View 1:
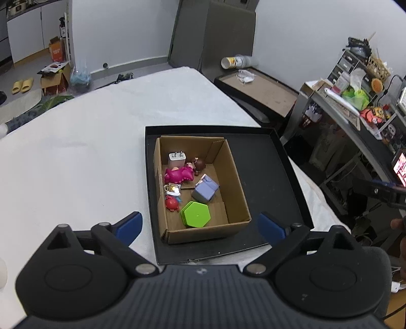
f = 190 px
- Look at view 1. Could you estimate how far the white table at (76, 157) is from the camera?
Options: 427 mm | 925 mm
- 427 mm
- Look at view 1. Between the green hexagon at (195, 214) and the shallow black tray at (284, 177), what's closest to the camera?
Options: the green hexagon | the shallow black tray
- the green hexagon
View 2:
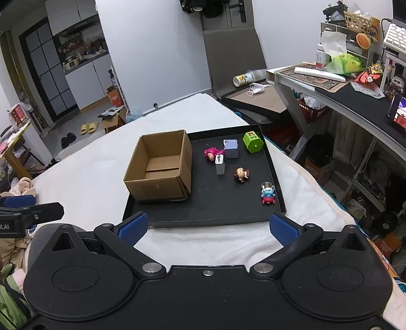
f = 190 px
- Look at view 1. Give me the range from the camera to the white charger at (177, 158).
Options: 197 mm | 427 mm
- 427 mm
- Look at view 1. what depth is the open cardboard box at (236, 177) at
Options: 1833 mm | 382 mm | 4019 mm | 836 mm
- 382 mm
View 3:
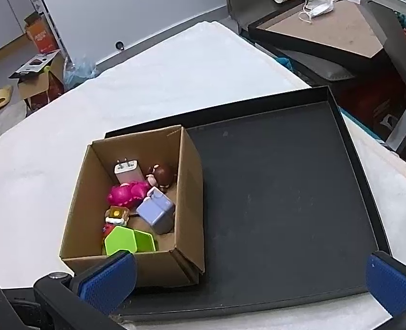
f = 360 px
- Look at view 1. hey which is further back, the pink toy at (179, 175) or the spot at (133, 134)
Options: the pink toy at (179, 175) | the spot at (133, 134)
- the spot at (133, 134)
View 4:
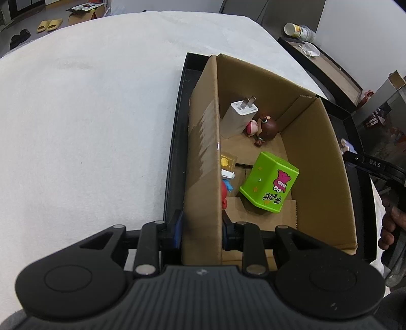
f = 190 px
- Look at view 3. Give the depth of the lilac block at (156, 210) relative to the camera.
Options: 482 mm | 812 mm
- 482 mm
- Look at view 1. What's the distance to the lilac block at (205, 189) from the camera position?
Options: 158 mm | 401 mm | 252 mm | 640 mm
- 401 mm
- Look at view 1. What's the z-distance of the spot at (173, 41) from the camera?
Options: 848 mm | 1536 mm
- 1536 mm
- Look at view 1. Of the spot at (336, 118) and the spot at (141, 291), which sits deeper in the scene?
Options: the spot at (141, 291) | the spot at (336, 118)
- the spot at (336, 118)
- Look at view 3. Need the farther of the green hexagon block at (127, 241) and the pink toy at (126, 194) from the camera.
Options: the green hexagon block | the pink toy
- the pink toy
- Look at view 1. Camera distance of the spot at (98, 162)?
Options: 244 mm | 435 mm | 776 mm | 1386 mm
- 435 mm
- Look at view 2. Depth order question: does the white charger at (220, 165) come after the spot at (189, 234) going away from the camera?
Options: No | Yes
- Yes
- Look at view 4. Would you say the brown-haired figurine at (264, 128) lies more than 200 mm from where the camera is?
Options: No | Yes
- Yes
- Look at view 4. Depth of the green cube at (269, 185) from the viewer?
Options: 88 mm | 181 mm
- 181 mm
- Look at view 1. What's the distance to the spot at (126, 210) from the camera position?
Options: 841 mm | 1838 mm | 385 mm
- 385 mm
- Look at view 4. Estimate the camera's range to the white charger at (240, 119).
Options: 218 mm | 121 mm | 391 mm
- 218 mm
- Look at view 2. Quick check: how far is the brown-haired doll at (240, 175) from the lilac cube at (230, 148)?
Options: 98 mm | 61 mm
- 98 mm
